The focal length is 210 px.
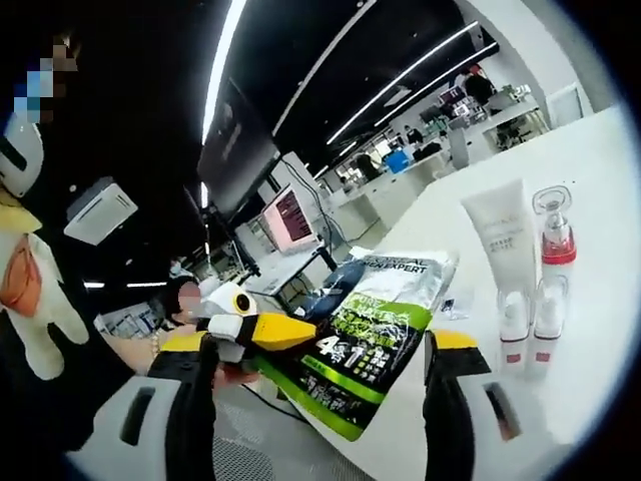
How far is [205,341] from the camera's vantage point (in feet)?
0.292

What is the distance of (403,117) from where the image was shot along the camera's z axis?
14.889ft

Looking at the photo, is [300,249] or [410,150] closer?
[300,249]

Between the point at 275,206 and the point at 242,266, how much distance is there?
2.651 ft

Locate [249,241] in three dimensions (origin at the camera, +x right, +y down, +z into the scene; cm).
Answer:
(-162.6, -1.0, 493.1)

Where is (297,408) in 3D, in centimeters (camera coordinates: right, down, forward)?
(-3.3, 28.7, 28.0)

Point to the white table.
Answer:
(601, 180)

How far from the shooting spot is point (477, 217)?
140mm

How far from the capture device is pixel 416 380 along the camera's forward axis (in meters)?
0.214

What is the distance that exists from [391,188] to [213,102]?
245.5 centimetres

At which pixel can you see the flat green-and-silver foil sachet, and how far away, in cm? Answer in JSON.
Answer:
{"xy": [373, 336], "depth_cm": 12.1}

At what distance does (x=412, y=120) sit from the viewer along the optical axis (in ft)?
14.508

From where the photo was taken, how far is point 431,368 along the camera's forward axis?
0.246ft

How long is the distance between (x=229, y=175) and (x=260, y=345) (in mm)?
786

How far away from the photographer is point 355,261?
18.3 cm

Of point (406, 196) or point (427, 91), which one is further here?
point (427, 91)

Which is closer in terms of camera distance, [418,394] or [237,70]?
[418,394]

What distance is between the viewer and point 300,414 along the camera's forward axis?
0.882 feet

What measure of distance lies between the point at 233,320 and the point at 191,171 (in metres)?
3.550
